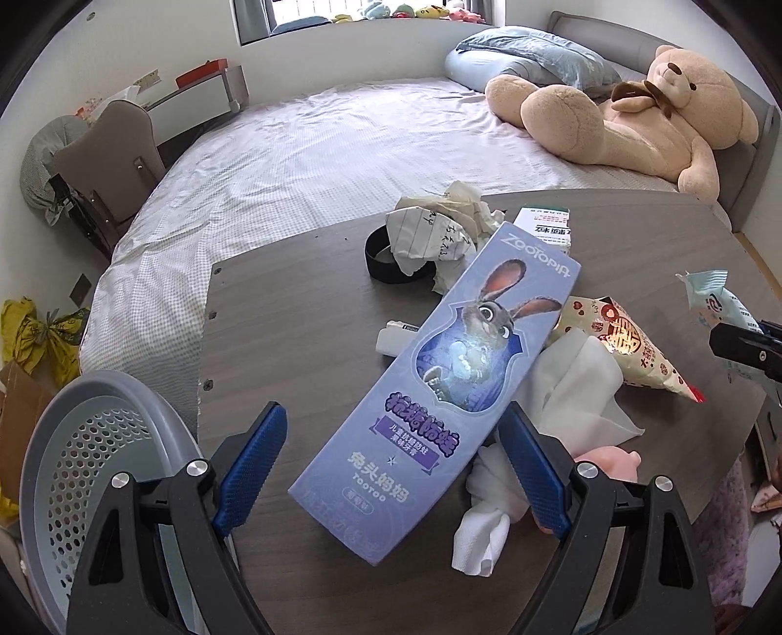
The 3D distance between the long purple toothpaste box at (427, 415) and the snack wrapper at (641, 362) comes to five inches.
